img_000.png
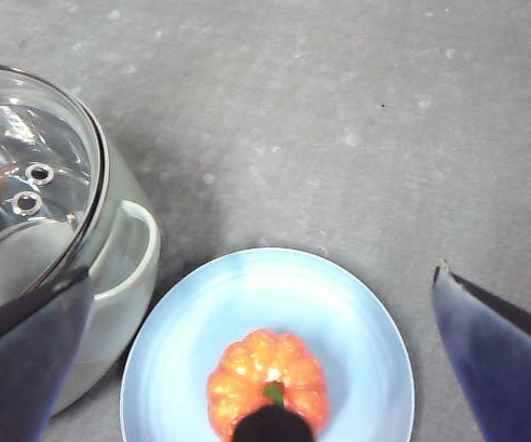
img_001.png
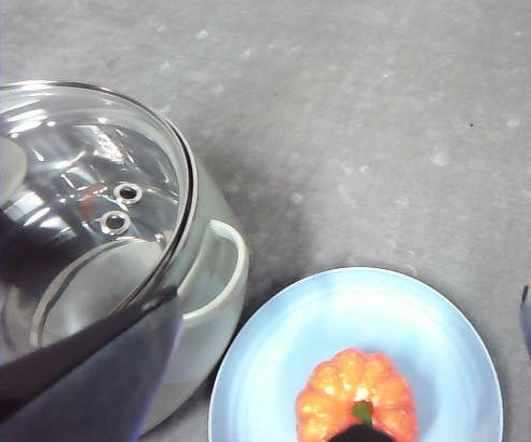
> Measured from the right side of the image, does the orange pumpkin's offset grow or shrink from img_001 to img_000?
Grow.
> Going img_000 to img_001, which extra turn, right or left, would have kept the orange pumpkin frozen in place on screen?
Right.
